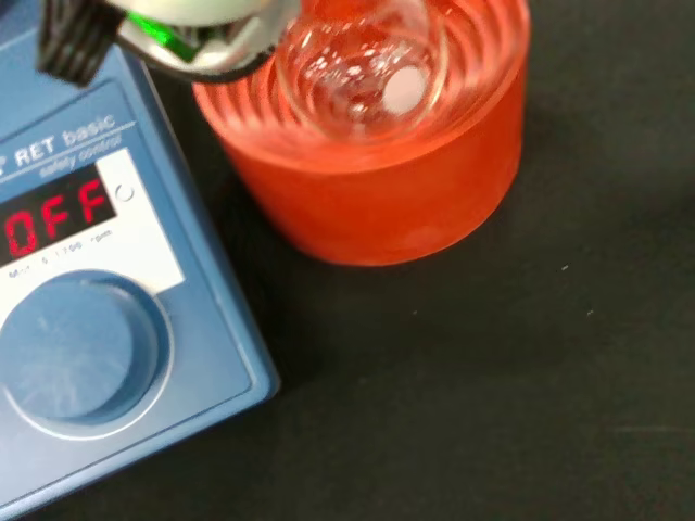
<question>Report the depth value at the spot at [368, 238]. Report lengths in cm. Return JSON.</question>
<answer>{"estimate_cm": 18.9}</answer>
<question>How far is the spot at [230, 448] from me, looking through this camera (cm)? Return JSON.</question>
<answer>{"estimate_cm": 18.1}</answer>
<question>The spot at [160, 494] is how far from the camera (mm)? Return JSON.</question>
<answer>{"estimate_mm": 178}</answer>
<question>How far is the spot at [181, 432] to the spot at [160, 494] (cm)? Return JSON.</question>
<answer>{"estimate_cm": 3.4}</answer>
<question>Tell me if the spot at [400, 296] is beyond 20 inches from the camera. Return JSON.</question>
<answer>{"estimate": false}</answer>
